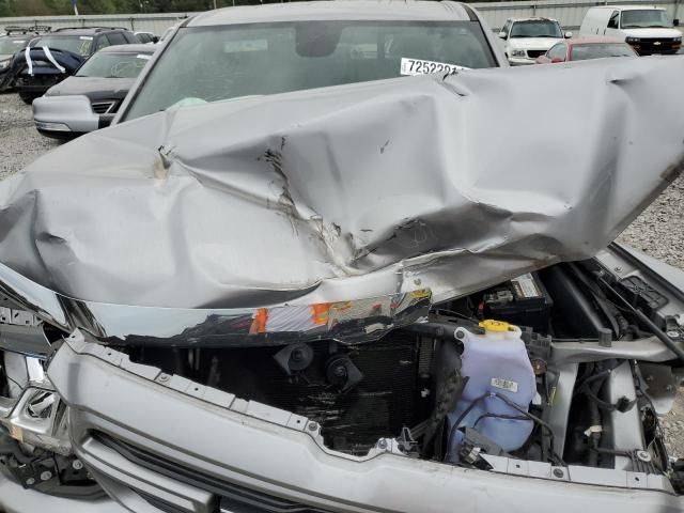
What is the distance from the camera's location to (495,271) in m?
1.53

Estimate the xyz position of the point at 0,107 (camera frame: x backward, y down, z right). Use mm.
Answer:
(-12188, -3098, -7096)

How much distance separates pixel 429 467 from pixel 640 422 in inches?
25.4

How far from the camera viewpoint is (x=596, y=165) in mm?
1521

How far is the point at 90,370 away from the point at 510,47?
1573 cm

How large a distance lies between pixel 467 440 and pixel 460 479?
0.19 meters

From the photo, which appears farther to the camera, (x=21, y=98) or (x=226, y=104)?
(x=21, y=98)

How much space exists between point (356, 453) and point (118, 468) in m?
0.59

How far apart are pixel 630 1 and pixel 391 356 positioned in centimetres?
2545

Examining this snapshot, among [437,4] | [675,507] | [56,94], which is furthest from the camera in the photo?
[56,94]

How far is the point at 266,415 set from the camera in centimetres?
129

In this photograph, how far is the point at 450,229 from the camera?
154cm

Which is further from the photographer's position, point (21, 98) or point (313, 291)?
point (21, 98)

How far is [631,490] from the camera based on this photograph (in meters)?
1.20

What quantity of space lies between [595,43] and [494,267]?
11.6 m

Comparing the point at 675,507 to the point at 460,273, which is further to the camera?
the point at 460,273

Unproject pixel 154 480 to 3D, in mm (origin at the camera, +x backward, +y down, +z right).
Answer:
(-1344, 513, -430)

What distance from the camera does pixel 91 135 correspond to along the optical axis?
2098mm

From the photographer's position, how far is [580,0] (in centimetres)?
2203

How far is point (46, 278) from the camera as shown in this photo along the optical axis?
1.53 m

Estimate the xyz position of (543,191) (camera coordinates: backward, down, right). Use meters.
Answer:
(-1.53, -0.17, 0.52)

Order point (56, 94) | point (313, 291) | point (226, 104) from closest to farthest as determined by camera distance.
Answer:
point (313, 291) → point (226, 104) → point (56, 94)

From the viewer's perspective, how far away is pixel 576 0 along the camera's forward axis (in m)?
22.2
